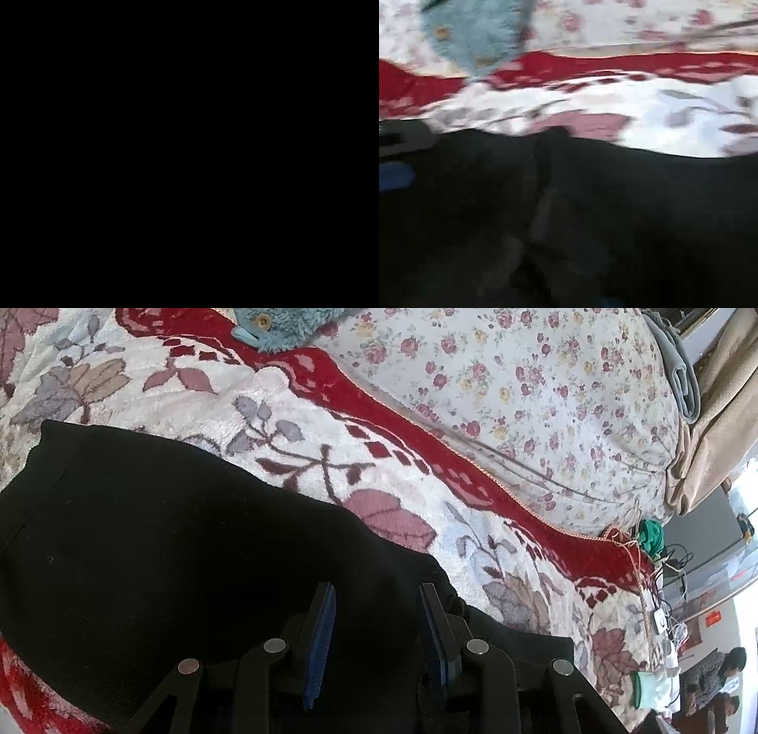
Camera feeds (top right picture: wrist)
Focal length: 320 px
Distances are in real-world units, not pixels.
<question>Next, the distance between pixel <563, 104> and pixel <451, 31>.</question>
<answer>349 millimetres</answer>
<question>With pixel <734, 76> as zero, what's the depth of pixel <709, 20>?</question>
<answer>93 millimetres</answer>
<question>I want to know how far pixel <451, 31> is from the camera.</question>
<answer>522 millimetres</answer>
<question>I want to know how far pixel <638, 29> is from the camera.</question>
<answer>413 millimetres</answer>
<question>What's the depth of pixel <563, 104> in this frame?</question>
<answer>298 millimetres</answer>
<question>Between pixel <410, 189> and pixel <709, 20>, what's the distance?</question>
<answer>391 millimetres</answer>
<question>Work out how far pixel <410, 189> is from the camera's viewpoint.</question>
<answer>167 millimetres</answer>
